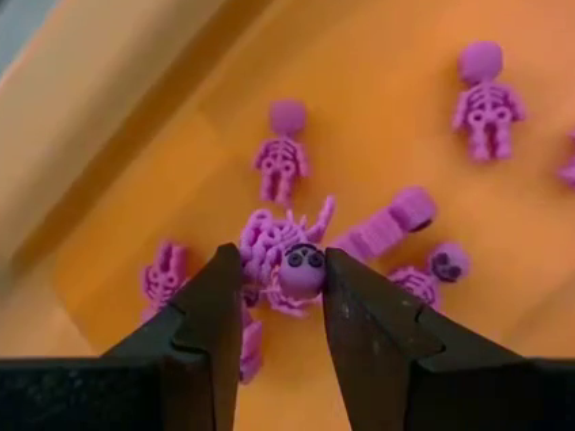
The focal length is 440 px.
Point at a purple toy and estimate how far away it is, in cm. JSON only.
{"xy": [491, 110], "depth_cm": 12.4}
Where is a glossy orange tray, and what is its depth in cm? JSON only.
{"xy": [96, 167], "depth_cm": 16.7}
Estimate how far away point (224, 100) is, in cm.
15.9
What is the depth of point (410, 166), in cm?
13.9
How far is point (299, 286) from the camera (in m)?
0.10
